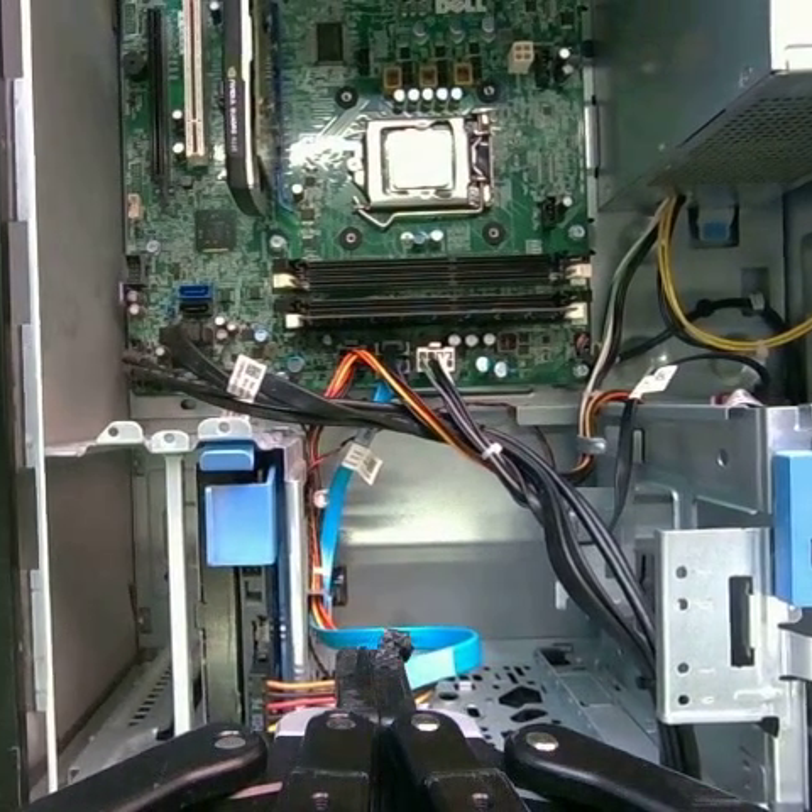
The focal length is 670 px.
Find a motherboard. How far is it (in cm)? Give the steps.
Pixel: (354, 173)
Edges: (126, 195), (586, 195)
Apparent size = 586 - 126 = 460 px
True size: about 24.3 cm
Depth = focal length * true size / apparent size = 670 * 24.3 / 460 = 35.4 cm
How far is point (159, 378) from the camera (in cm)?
30.5
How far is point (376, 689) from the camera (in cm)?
14.9
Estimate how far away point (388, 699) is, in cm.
14.2
